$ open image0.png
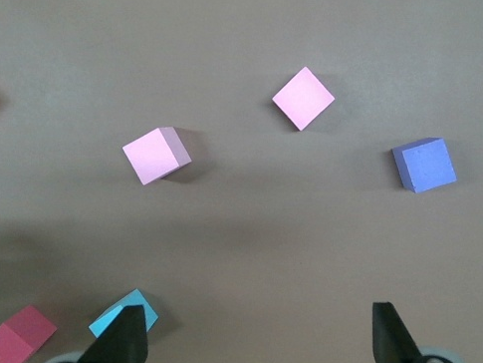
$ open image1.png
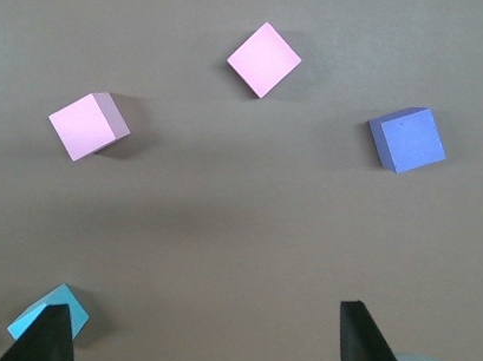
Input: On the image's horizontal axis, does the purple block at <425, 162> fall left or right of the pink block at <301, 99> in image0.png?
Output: right
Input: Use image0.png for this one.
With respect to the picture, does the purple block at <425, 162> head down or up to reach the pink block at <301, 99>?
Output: up
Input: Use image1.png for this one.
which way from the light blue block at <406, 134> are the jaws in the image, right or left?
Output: left
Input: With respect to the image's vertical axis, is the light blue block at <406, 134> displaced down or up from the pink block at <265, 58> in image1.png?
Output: down
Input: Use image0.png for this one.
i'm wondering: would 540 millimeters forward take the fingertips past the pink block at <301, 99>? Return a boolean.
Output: True
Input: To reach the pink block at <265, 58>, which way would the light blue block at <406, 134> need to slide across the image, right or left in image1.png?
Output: left
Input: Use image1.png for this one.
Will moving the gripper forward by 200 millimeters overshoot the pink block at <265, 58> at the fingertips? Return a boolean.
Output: False
